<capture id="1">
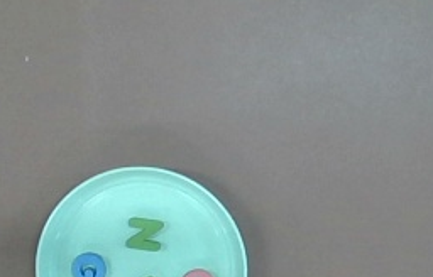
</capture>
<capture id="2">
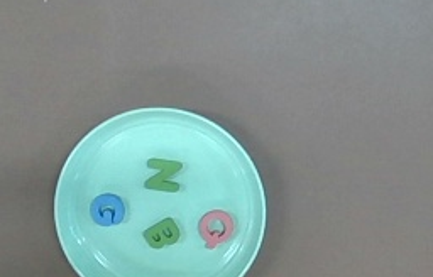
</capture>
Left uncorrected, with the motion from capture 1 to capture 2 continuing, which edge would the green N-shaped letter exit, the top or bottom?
top
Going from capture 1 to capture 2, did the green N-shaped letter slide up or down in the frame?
up
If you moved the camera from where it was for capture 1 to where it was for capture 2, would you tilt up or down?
down
